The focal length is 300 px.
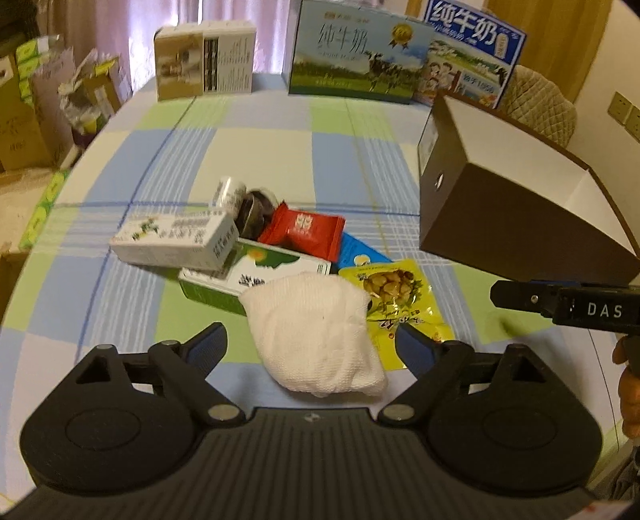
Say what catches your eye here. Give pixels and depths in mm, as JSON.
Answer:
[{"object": "green-and-white carton", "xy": [260, 272], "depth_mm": 233}, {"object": "red sachet", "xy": [303, 227], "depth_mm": 255}, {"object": "smaller white box", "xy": [175, 241], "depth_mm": 206}, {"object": "blue packet", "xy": [359, 256], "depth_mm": 289}, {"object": "white folded cloth", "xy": [316, 336], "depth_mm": 175}, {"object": "yellow nut packet", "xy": [396, 299], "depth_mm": 249}]

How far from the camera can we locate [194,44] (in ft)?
1.28

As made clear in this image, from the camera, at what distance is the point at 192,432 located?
0.167 feet

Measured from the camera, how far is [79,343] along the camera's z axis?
0.19 meters

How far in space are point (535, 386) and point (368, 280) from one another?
20.4cm

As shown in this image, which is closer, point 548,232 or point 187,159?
point 548,232

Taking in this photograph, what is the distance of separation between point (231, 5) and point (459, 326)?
152.9 cm

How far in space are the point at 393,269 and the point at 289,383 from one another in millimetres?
155

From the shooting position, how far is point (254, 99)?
0.49m

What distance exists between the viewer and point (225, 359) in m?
0.21

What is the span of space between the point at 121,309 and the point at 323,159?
310mm

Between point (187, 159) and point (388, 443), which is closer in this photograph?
point (388, 443)

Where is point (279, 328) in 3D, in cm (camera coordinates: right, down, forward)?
(-2.1, 4.6, 18.3)

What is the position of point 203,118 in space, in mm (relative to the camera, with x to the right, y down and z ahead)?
(-177, -223, 431)

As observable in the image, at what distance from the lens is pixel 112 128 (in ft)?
1.28

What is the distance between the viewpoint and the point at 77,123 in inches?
28.33

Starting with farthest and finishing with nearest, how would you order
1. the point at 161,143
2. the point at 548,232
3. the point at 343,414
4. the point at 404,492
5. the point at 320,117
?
the point at 320,117 → the point at 161,143 → the point at 548,232 → the point at 343,414 → the point at 404,492

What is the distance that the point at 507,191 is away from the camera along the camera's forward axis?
0.23 m
